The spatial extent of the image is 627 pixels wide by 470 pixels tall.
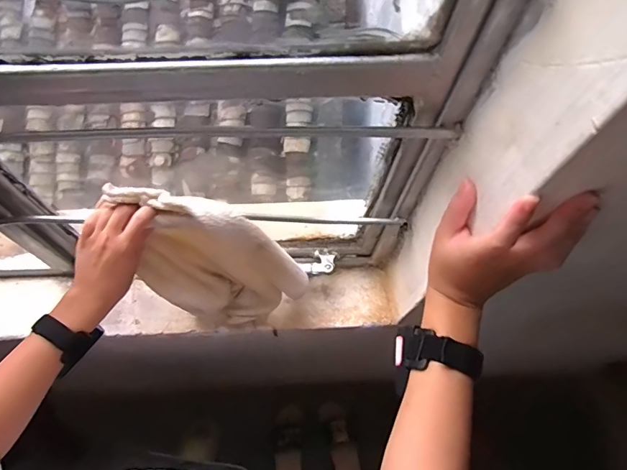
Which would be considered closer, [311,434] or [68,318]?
[68,318]

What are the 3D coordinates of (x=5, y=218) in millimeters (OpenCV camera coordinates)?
(-350, -19, 443)

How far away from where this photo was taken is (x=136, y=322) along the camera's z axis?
592 mm

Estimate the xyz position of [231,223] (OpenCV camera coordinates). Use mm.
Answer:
(-91, -13, 456)

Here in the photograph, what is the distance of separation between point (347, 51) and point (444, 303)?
22.4 cm

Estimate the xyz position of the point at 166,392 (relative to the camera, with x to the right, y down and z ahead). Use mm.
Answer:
(-415, 446, 1142)

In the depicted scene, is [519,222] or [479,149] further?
[479,149]

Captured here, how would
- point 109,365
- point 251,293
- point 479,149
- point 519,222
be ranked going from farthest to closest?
point 109,365 → point 251,293 → point 479,149 → point 519,222

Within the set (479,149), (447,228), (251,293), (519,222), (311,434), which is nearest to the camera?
(519,222)

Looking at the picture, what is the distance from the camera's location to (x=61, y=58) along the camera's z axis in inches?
11.72

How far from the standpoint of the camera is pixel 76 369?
3.277 ft

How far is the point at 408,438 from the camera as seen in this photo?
33.6cm

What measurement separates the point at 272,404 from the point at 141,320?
2.494ft

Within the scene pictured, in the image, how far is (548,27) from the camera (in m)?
0.245

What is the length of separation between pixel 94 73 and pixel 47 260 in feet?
1.192

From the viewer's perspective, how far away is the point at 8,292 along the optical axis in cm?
59.4

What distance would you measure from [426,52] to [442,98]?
1.71 inches

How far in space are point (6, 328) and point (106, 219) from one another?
0.301 meters

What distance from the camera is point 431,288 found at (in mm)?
384

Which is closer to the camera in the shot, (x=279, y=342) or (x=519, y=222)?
(x=519, y=222)

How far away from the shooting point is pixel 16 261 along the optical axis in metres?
0.614

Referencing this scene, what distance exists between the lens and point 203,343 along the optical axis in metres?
1.190

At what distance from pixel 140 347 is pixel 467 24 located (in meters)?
1.096
